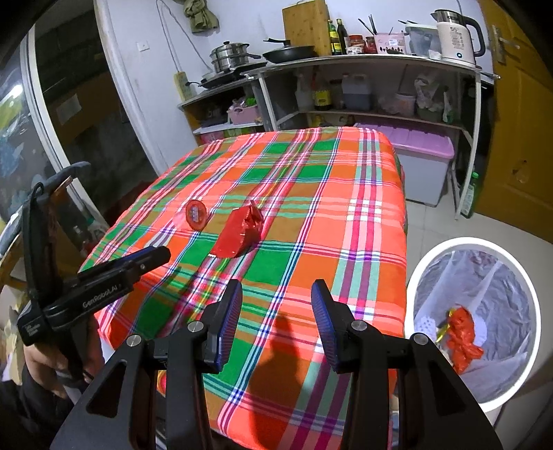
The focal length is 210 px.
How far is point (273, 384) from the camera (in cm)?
13.7
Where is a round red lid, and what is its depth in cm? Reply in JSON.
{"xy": [196, 214], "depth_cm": 29.7}
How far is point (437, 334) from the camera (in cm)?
26.1
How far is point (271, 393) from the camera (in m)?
0.132
